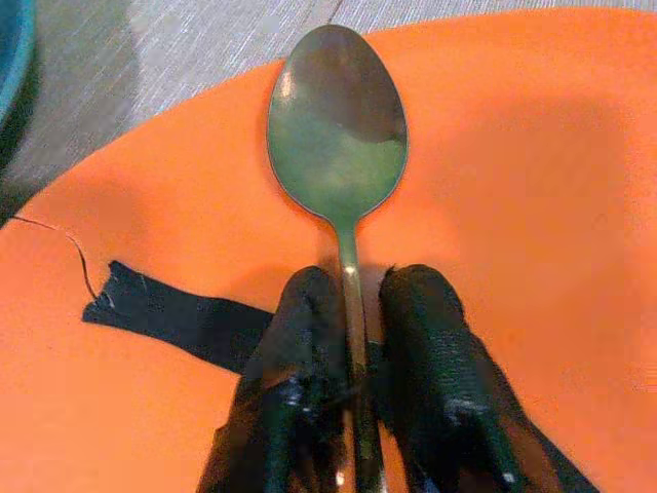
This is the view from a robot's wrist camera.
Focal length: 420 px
**Question:** Kindly provide the distance between pixel <498, 335> and the spoon at <339, 135>. In centimeters, please. A rough figure will do.
**Answer:** Around 6 cm

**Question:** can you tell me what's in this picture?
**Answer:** two black gripper fingers are around the handle of a metal spoon over a cracked orange surface with a strip of black tape on it, with a grey surface behind and a bit of something blue in the top left corner.

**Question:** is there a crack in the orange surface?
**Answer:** yes, over on the left

**Question:** What's the depth to the spoon at <339, 135> (centimeters)? A rough figure will do.
**Answer:** Around 11 cm

**Question:** What's the depth to pixel <498, 335> (centimeters)? A rough figure will do.
**Answer:** Around 10 cm

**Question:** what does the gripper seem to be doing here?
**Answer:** picking up or placing a spoon

